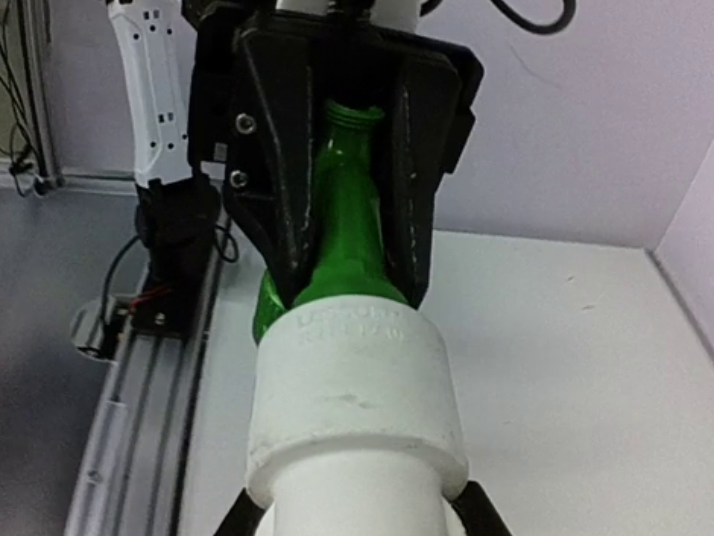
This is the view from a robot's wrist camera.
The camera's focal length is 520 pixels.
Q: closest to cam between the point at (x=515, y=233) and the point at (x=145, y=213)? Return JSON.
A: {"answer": "point at (x=145, y=213)"}
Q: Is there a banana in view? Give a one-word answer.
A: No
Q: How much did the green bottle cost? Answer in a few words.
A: I can't tell from a photo.
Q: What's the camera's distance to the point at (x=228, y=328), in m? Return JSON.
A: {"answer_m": 0.592}
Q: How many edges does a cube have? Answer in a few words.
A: It has twelve edges.
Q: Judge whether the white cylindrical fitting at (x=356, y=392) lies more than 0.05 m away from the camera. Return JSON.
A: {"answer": true}
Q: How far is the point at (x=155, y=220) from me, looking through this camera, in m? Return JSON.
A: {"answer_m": 0.507}
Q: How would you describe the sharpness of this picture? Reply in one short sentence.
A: The picture is slightly soft and grainy, but the main objects are clear.
